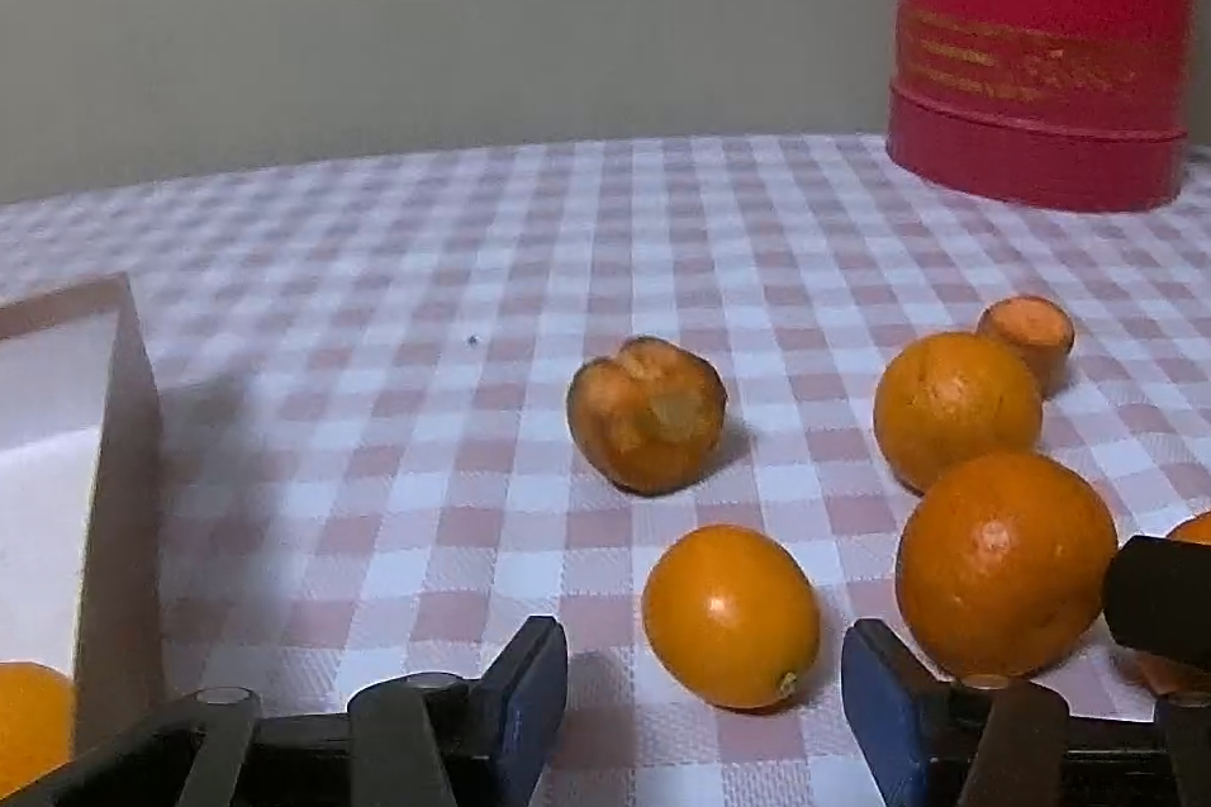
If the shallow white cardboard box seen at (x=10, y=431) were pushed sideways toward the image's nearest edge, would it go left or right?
left

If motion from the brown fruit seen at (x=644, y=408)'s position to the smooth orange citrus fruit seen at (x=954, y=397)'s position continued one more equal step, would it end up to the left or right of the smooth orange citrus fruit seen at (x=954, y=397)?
right

